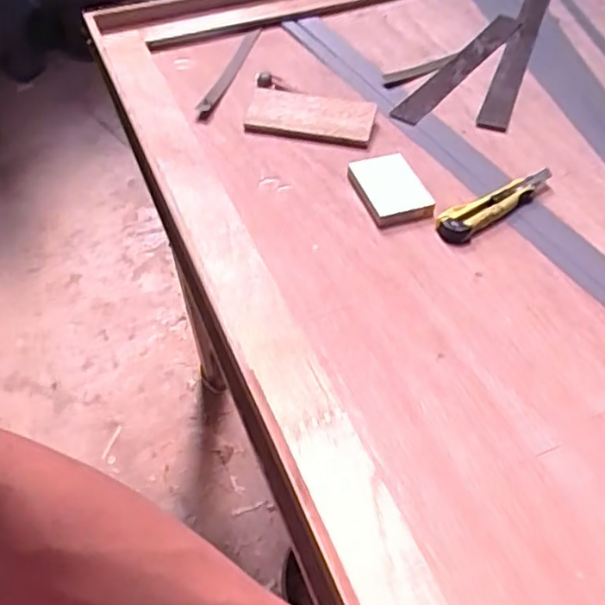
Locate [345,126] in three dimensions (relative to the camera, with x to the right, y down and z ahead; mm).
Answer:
(63, -260, 926)

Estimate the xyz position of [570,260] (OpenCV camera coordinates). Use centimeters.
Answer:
(32.4, -5.1, 75.9)

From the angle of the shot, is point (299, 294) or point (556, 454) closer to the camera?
point (556, 454)

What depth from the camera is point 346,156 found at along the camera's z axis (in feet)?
2.883

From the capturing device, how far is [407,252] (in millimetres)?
757

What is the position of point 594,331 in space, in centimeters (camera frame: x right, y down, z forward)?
(31.9, 3.2, 68.4)

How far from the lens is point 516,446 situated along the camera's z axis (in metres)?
0.587

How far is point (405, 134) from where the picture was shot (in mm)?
925

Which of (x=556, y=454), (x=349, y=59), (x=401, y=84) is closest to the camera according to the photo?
(x=556, y=454)

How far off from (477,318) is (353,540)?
29.8 cm

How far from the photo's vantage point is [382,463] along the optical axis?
57.6 cm

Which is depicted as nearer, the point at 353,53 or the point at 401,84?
the point at 401,84

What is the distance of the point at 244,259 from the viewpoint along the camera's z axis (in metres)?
0.744

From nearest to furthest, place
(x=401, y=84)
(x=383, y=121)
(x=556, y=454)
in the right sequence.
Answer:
(x=556, y=454) → (x=383, y=121) → (x=401, y=84)

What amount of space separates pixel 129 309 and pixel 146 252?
25.9cm

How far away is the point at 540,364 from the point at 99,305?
140.8 cm

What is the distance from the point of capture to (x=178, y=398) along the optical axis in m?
1.618

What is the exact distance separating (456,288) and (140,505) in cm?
48.8

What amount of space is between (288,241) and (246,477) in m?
0.856

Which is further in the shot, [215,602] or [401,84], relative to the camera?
[401,84]

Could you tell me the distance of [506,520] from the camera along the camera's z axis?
540 mm

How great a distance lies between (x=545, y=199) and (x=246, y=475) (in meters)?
0.964

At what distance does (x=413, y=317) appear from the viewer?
696 millimetres
